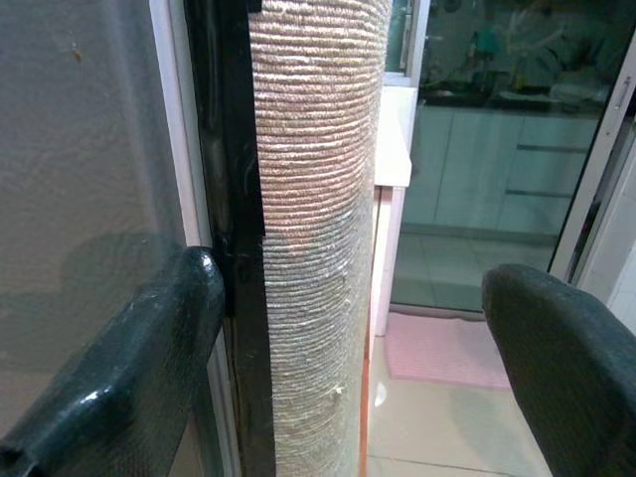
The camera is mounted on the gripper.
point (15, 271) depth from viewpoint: 0.102 m.
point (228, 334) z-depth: 0.100 m.
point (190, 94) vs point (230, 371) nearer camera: Point (190, 94).
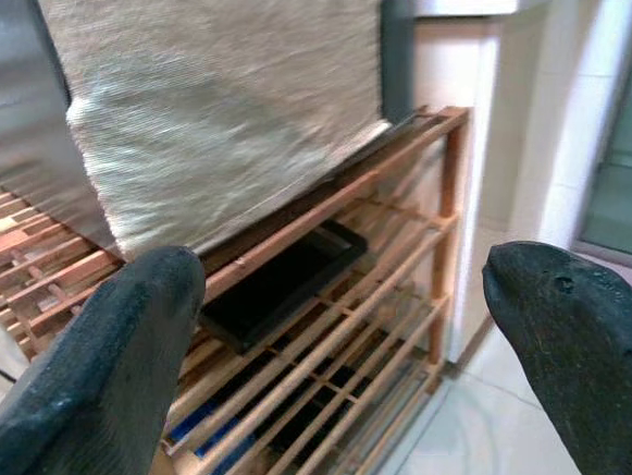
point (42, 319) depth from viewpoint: 0.325 m.
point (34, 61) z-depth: 0.270 m.
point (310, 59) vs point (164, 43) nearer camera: Point (164, 43).
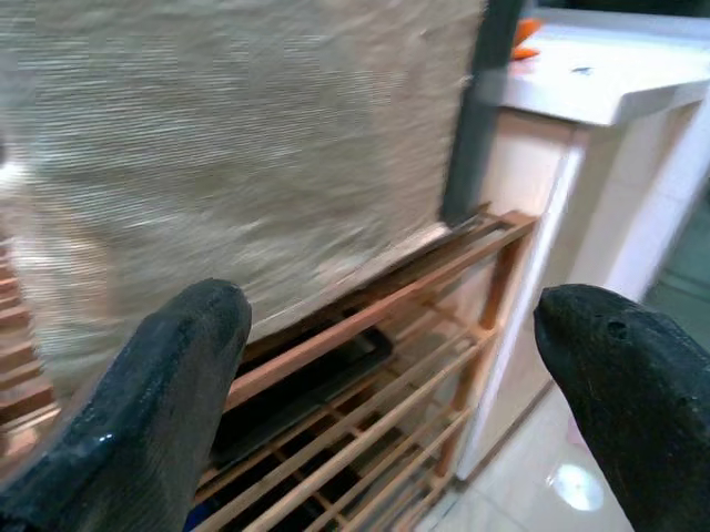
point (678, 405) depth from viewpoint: 0.061 m.
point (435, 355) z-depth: 0.609 m.
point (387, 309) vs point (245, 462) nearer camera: Point (387, 309).
